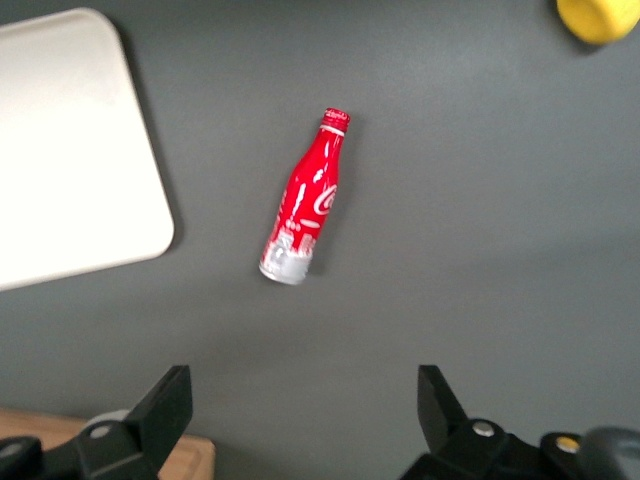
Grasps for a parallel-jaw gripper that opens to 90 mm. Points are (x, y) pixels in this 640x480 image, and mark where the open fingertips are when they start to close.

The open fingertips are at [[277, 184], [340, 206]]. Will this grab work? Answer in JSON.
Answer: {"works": true}

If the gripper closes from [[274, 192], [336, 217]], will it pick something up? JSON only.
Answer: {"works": true}

